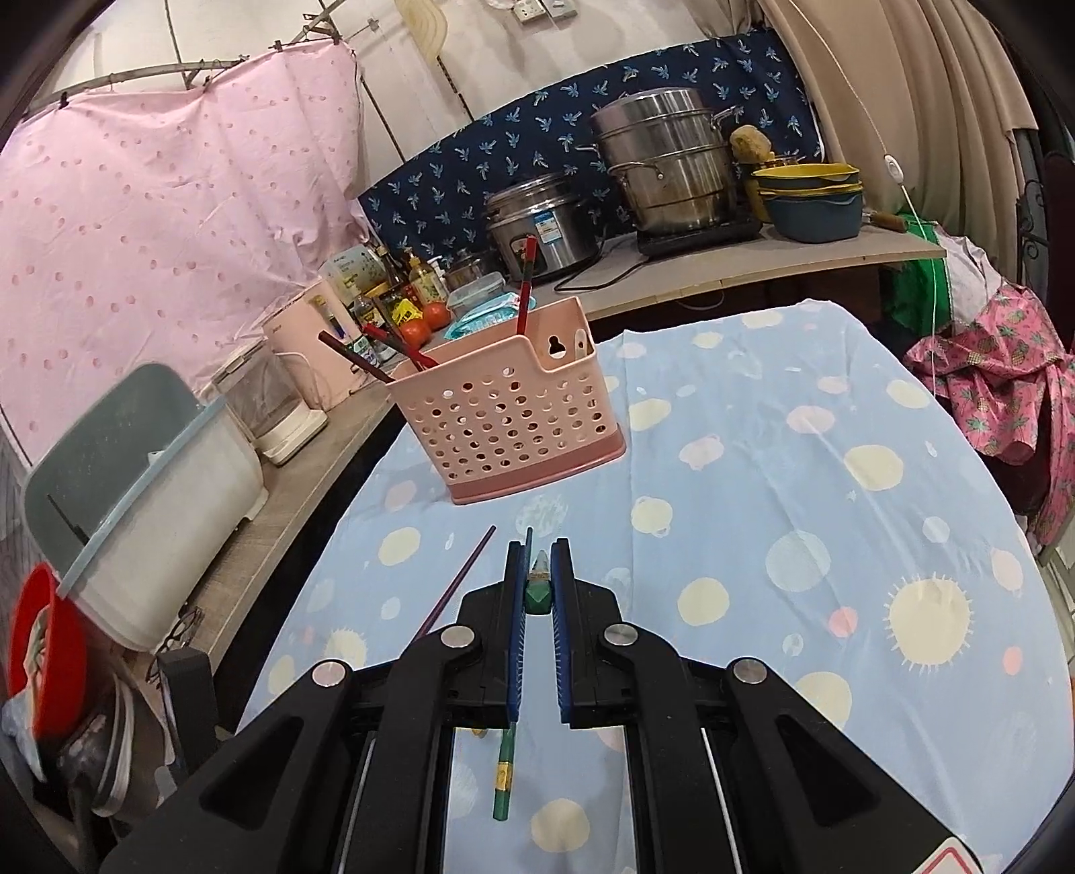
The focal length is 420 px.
Operator: For my lab report, what is the width of the pink holder?
Robot: Approximately 0.178 metres.
Operator: What's the 3D distance the pink holder seen at 505,417 to the pale blue spotted cloth seen at 793,508?
Robot: approx 0.251 metres
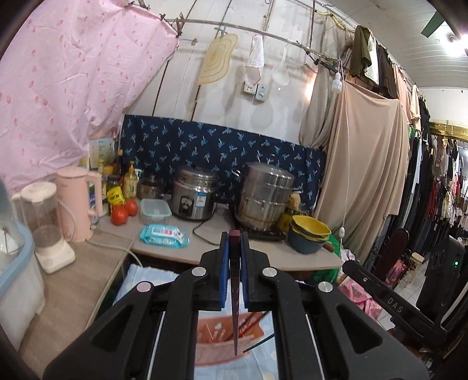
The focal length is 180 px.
Operator: For my lab report, what is the width of the steel steamer pot seen at 267,185?
Robot: Approximately 0.254 metres.
